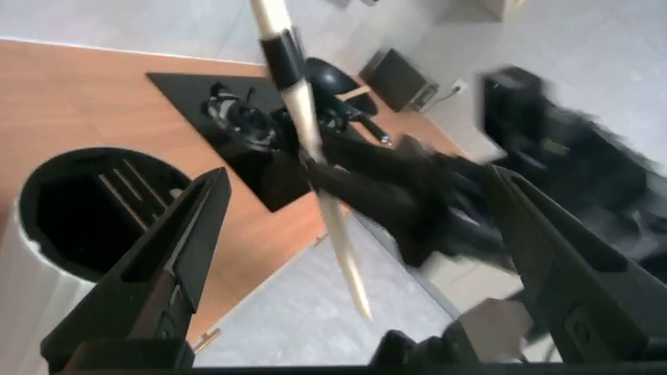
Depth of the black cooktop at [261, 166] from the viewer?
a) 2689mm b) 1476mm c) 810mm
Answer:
c) 810mm
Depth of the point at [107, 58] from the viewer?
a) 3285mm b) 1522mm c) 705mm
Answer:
c) 705mm
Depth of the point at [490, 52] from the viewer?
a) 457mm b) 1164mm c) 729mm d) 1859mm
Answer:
d) 1859mm
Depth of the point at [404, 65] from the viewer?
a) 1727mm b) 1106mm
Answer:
a) 1727mm
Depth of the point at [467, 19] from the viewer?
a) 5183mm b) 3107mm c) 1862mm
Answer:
c) 1862mm
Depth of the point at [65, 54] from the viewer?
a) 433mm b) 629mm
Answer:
b) 629mm
